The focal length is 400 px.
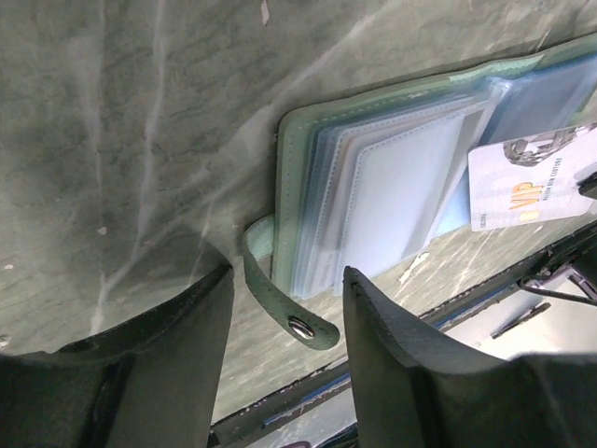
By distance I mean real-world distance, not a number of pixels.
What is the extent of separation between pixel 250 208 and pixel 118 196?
1.65 inches

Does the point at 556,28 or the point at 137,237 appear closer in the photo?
the point at 137,237

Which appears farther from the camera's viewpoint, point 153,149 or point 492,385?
point 153,149

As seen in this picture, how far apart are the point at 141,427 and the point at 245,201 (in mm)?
73

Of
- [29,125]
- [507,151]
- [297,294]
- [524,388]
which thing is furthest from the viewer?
[297,294]

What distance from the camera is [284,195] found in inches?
4.96

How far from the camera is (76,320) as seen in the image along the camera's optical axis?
12.8cm

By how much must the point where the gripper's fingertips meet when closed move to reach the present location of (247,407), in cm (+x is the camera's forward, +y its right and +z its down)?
(16.5, -3.5, 12.5)

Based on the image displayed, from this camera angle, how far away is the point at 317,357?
0.31 metres

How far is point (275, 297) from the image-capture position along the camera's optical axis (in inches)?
5.00

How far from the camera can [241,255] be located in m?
0.15

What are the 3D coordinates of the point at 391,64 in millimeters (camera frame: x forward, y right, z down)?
(113, 26, -45)

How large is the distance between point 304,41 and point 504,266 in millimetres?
388

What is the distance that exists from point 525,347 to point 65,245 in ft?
3.92

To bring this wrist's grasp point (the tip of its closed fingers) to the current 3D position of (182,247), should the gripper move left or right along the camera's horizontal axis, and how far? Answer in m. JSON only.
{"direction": "left", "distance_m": 0.032}

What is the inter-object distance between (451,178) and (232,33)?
108 mm

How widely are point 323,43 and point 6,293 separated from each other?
103 millimetres

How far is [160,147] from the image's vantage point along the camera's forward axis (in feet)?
0.31

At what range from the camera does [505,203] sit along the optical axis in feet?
0.60

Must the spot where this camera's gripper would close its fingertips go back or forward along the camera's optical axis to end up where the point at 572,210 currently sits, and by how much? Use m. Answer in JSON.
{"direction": "forward", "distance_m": 0.040}

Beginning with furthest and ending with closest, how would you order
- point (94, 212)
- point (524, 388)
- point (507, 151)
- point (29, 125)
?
point (507, 151), point (94, 212), point (29, 125), point (524, 388)

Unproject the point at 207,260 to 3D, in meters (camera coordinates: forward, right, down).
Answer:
(0.139, -0.031, 0.013)

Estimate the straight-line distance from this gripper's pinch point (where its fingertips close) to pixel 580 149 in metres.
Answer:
0.12

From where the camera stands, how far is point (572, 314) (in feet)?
3.14

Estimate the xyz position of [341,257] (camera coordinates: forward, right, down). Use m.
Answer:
(0.163, 0.018, 0.013)

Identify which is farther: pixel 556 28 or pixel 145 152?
pixel 556 28

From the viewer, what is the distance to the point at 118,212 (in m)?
0.10
